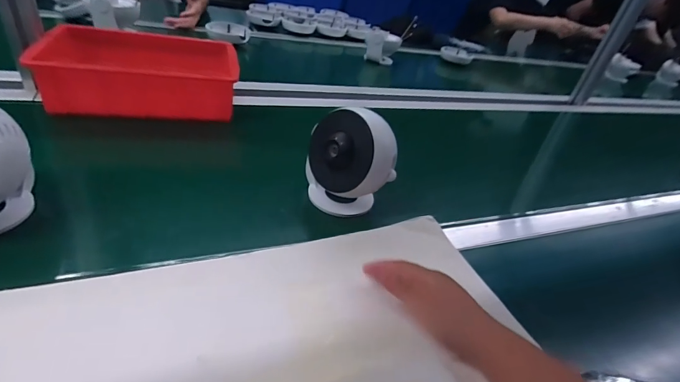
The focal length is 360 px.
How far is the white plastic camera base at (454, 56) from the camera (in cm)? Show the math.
Opposite edges: (440, 52), (473, 59)
Real size ≈ 12.1 cm
Size in pixels = √((473 - 440)² + (59 - 52)²) = 34 px
Depth = focal length × real size / size in pixels = 360 × 12.1 / 34 = 128.1 cm
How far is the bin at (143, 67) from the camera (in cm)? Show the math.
Opposite edges: (19, 62), (240, 71)
Real size ≈ 39.2 cm
Size in pixels = √((240 - 19)² + (71 - 62)²) = 221 px
Depth = focal length × real size / size in pixels = 360 × 39.2 / 221 = 63.9 cm
